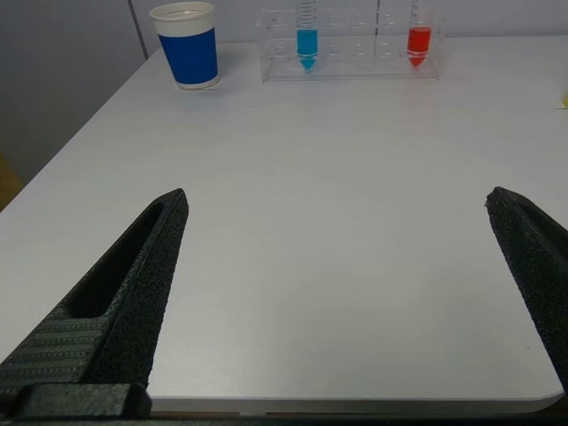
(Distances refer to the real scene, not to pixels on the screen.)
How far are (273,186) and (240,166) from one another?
0.158 feet

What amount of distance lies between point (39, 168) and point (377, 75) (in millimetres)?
862

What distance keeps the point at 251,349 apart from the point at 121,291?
0.166 m

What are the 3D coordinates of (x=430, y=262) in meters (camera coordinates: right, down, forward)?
(0.107, 0.036, 0.271)

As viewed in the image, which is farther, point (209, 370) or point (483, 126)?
point (483, 126)

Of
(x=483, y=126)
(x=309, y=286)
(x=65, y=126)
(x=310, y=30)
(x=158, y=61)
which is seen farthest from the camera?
(x=65, y=126)

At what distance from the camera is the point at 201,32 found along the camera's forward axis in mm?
480

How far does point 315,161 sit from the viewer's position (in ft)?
1.238

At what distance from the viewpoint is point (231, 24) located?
0.655 metres

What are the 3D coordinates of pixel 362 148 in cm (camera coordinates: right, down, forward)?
(8.1, -6.6, 38.7)

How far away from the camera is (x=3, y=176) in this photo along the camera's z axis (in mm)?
1832

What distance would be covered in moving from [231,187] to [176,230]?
248 mm

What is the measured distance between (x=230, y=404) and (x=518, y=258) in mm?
178

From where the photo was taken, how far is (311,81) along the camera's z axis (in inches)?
20.57

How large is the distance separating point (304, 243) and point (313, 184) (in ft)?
0.243

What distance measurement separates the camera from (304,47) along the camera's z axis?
51.3 cm

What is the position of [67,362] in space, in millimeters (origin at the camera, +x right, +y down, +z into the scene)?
(-37, 25, 67)

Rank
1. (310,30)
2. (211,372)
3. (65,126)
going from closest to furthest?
(211,372)
(310,30)
(65,126)

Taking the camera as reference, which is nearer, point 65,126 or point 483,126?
point 483,126

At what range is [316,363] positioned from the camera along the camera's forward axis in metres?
0.224

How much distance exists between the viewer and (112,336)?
2.92 inches

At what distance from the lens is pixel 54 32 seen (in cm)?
72.6

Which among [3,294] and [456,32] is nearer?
[3,294]
